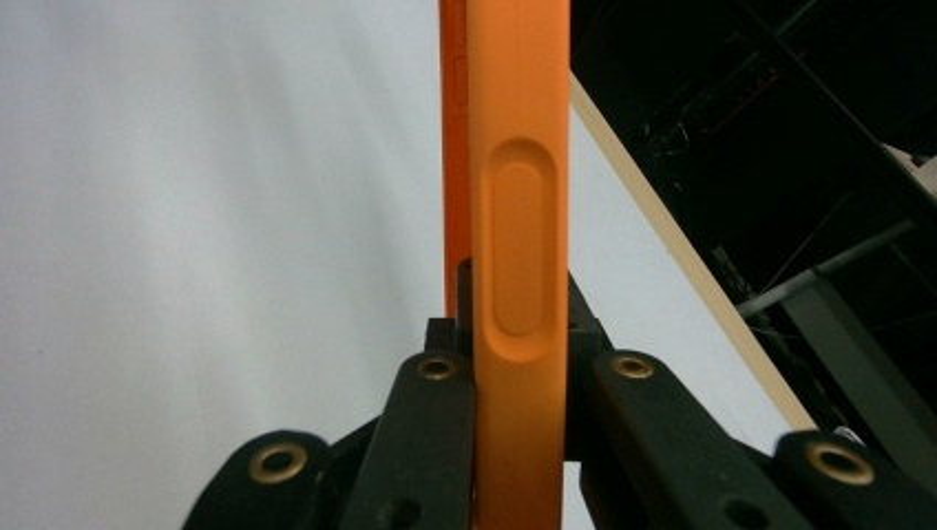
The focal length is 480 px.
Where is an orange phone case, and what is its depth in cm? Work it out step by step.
Location: (518, 29)
Edges: (474, 265), (564, 265)
Apparent size = 564 - 474 = 90 px
True size ≈ 1.2 cm
Depth = focal length · true size / apparent size = 480 · 1.2 / 90 = 6.4 cm
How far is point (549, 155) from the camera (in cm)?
6.2
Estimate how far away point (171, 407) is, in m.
0.167
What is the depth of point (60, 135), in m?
0.200
